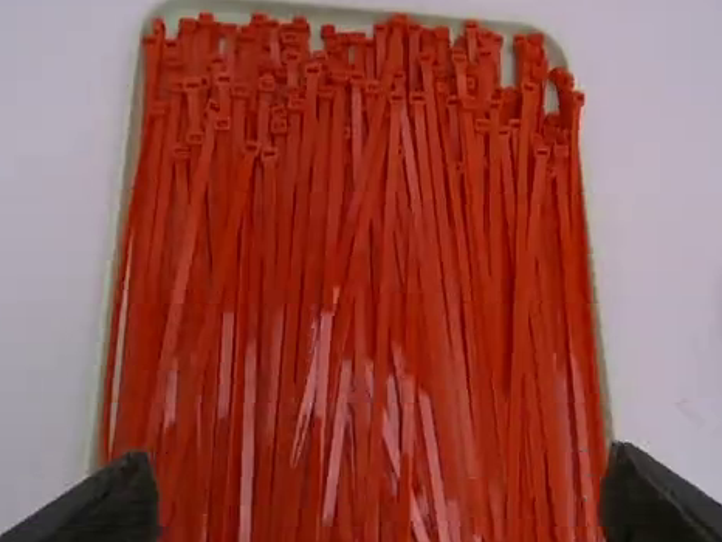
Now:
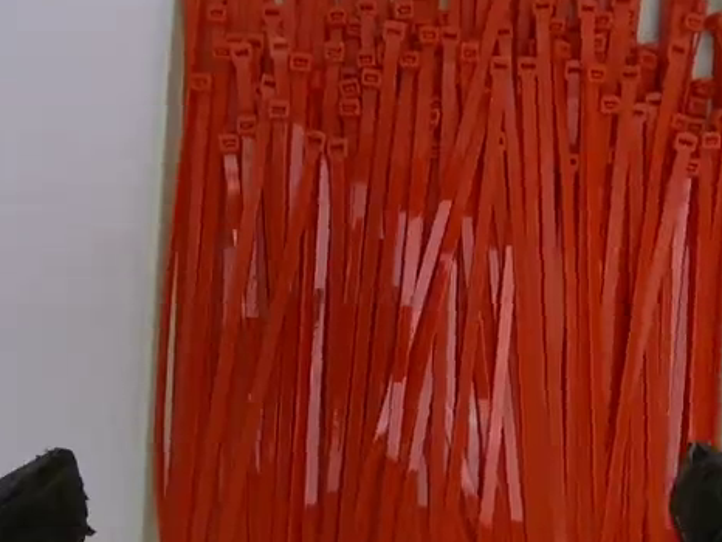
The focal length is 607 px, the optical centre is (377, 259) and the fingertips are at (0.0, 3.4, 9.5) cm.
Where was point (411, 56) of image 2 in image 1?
[327, 89]
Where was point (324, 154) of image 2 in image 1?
[259, 159]
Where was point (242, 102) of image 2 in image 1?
[192, 122]
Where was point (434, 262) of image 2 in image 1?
[351, 241]
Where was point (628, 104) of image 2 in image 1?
[496, 126]
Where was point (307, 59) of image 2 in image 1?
[245, 87]
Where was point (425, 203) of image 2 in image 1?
[342, 197]
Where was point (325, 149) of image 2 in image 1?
[259, 155]
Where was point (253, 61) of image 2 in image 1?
[201, 93]
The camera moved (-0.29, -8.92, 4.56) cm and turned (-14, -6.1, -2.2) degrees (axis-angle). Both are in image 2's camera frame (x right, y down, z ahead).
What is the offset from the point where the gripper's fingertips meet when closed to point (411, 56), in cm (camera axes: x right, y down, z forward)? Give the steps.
In image 1: (327, 89)
Lens distortion: small
Corrected for the turn = (327, 89) rotated by (14, 6.1, 2.2) degrees = (400, -87)
Disparity in y = -87 - 56 = -143 px
Pixels from centre = -87 - 259 = -346 px
Depth = (focal length * move down - pixels from centre * move ahead) / disparity = (607 * (-8.92) - (-346) * 4.56) / (-143) = (-5414.44 - (-1577.76)) / (-143) = -3836.68 / (-143) = 26.8 cm
Right of the camera = (x - centre x) * depth / focal length = (411 - 377) * 26.8 / 607 = 1.5 cm
Down from the camera = (y - centre y) * depth / focal length = (56 - 259) * 26.8 / 607 = -9.0 cm
Offset = (right, down, depth) - fingertips = (1.5, -9.0, 26.8) - (0.0, 3.4, 9.5) = (1.5, -12.4, 17.3) cm
Is that point where the fingertips would close? no
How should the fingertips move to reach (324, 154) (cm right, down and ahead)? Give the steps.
In image 1: (259, 159)
Lens distortion: small
Corrected for the turn = (259, 159) rotated by (14, 6.1, 2.2) degrees = (326, -4)
Disparity in y = -4 - 154 = -158 px
Pixels from centre = -4 - 259 = -263 px
Depth = (focal length * move down - pixels from centre * move ahead) / disparity = (607 * (-8.92) - (-263) * 4.56) / (-158) = (-5414.44 - (-1199.28)) / (-158) = -4215.16 / (-158) = 26.7 cm
Right of the camera = (x - centre x) * depth / focal length = (324 - 377) * 26.7 / 607 = -2.3 cm
Down from the camera = (y - centre y) * depth / focal length = (154 - 259) * 26.7 / 607 = -4.6 cm
Offset = (right, down, depth) - fingertips = (-2.3, -4.6, 26.7) - (0.0, 3.4, 9.5) = (-2.3, -8.0, 17.2) cm
Is that point where the fingertips would close? no
